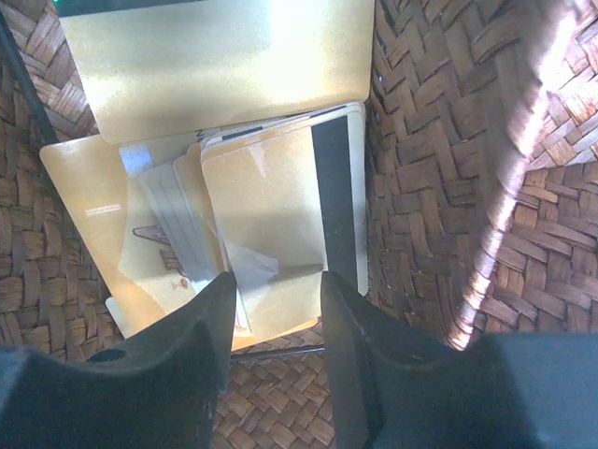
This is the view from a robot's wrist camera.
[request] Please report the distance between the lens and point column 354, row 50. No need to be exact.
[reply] 0.12 m
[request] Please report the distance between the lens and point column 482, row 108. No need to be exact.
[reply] 0.07 m
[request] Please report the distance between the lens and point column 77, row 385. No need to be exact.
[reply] 0.04 m
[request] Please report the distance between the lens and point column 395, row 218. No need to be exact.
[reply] 0.12 m
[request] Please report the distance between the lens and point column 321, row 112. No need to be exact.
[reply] 0.13 m
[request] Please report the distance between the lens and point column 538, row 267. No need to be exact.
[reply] 0.12 m
